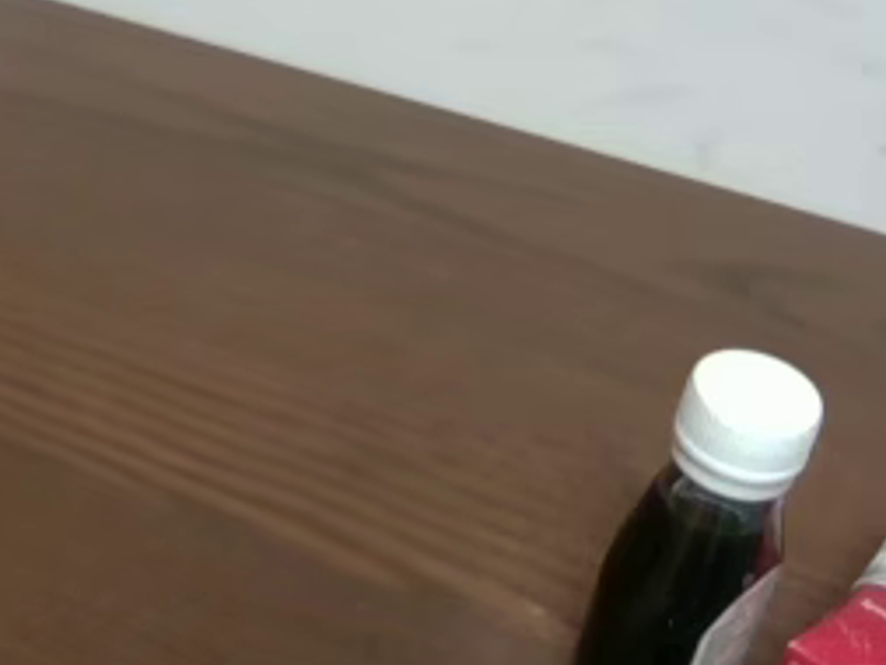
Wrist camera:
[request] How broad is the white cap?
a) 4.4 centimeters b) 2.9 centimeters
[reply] b)
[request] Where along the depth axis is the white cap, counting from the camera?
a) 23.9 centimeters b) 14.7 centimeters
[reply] a)
